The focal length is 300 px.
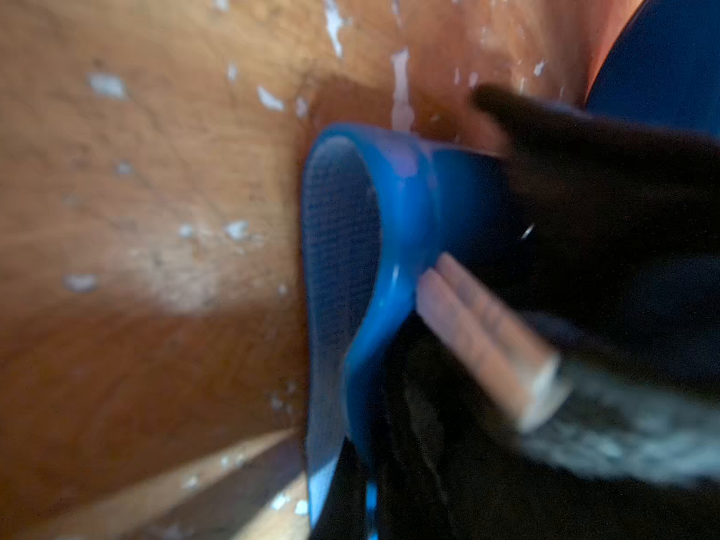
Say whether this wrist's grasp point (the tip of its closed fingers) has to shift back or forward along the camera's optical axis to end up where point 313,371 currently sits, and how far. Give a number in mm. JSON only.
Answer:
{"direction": "back", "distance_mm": 20}

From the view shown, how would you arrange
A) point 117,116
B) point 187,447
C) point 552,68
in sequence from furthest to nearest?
point 552,68, point 187,447, point 117,116

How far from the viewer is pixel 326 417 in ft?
0.273

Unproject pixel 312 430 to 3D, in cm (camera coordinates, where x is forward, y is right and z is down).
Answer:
(8.4, -1.3, 4.1)

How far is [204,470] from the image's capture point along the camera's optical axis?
64 mm

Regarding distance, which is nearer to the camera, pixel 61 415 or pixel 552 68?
pixel 61 415

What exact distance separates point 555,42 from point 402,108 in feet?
0.387

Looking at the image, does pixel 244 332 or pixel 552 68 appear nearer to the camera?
pixel 244 332

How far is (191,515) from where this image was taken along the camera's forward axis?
6.6cm

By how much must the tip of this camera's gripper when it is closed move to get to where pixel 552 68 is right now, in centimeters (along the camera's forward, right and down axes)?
(4.4, 9.0, -13.9)

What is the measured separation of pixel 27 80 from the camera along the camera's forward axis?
3.1 cm

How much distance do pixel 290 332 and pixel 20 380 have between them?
1.57 inches

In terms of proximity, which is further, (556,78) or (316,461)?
(556,78)

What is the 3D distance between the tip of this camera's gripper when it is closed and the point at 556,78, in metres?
0.181

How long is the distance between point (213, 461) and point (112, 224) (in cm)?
5.0

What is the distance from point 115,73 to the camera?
3.5 centimetres

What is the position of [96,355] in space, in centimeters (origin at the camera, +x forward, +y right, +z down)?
(4.3, -3.6, 1.1)

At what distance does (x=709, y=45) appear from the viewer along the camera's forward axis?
0.472 feet

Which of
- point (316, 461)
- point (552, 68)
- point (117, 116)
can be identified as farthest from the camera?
point (552, 68)

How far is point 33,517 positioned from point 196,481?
2.4 cm

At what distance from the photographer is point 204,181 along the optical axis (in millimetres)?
46

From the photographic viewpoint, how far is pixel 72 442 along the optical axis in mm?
45

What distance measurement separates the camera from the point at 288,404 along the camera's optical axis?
0.253 feet

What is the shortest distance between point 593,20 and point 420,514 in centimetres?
24.4

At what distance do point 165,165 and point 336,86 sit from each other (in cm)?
3.3

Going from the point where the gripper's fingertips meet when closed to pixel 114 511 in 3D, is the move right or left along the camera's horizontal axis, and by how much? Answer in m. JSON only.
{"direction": "left", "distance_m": 0.044}

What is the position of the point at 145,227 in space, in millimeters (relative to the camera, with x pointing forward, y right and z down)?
(42, -29, -6)
